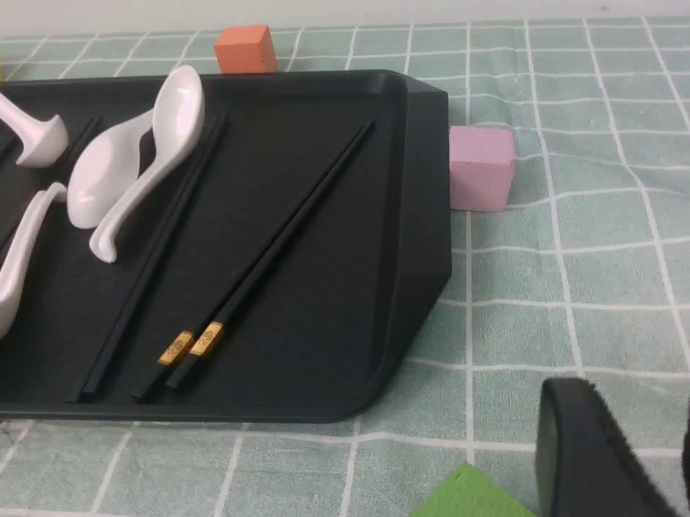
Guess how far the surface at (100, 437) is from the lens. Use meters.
It's about 0.301 m away.

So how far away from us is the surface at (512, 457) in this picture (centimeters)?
I'd estimate 26.0 cm.

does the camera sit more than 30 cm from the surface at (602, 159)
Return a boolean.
true

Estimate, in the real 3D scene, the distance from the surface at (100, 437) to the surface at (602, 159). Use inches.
I'd say 13.4 in.

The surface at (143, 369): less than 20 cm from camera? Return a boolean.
false

